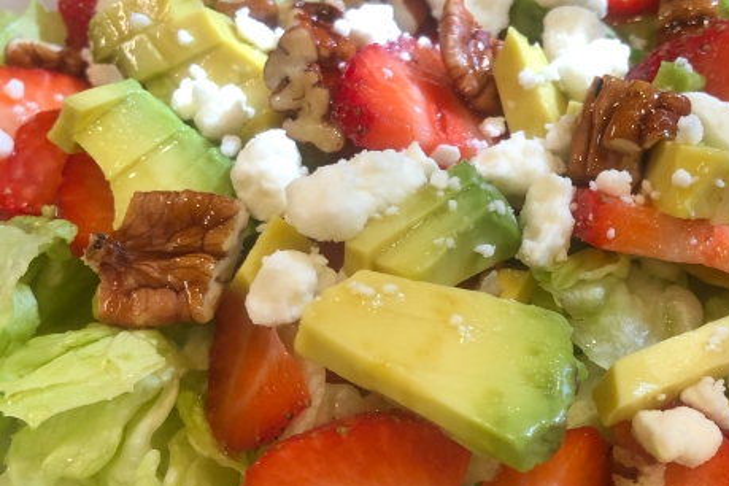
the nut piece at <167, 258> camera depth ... 20 centimetres
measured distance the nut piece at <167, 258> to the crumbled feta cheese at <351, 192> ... 3 centimetres
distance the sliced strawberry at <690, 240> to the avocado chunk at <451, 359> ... 5 centimetres
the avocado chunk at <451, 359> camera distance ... 18 centimetres
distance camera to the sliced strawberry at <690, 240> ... 21 centimetres
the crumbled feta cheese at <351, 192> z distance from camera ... 20 centimetres
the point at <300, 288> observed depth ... 19 centimetres
